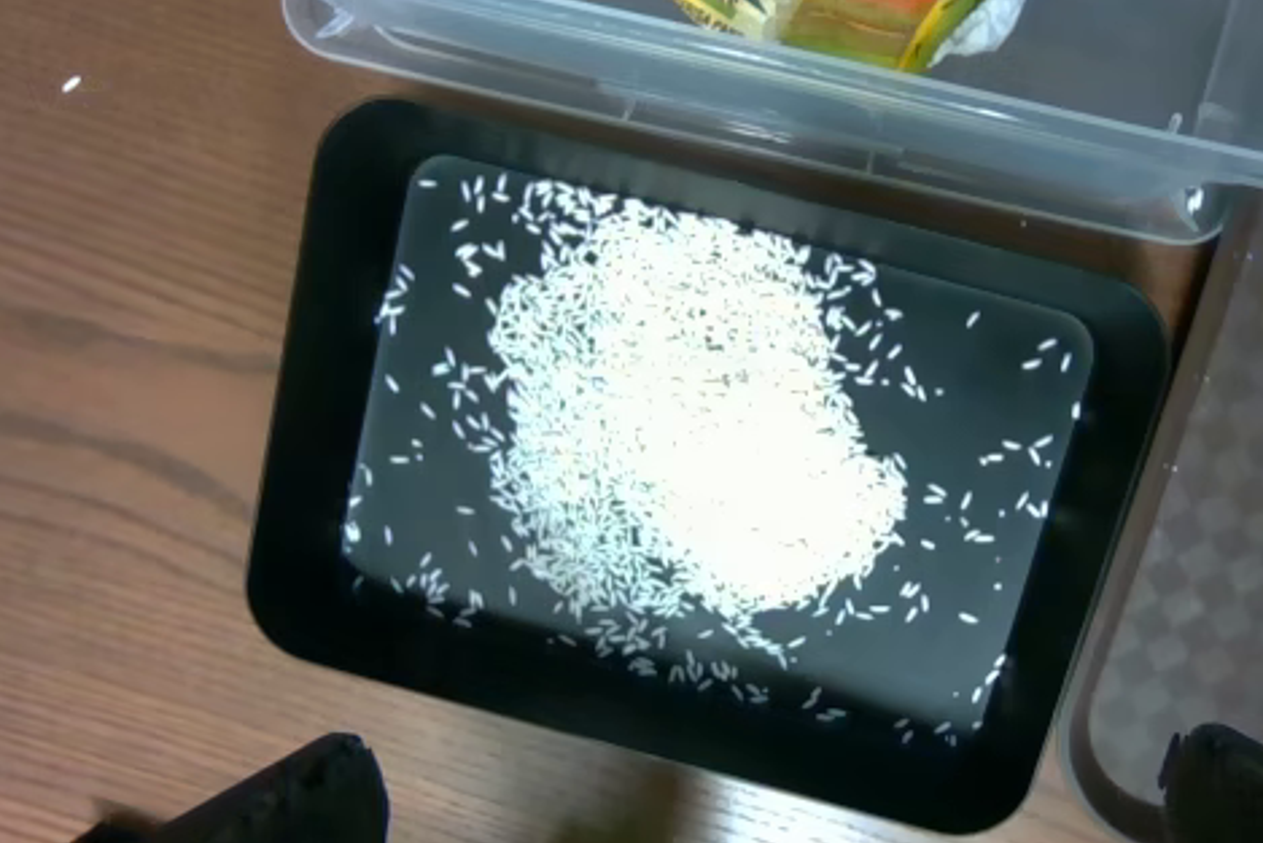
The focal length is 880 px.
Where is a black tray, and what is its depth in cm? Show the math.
Position in the image: (941, 779)
Opposite edges: (287, 358), (1099, 574)
Size in the image = √((1099 − 287)² + (574 − 358)²) = 840 px
Real size ≈ 28.1 cm
Distance from the camera = focal length × real size ÷ size in the image = 880 × 28.1 ÷ 840 = 29.4 cm
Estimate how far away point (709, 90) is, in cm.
26.8
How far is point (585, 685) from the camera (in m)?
0.33
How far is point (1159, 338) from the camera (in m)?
0.28
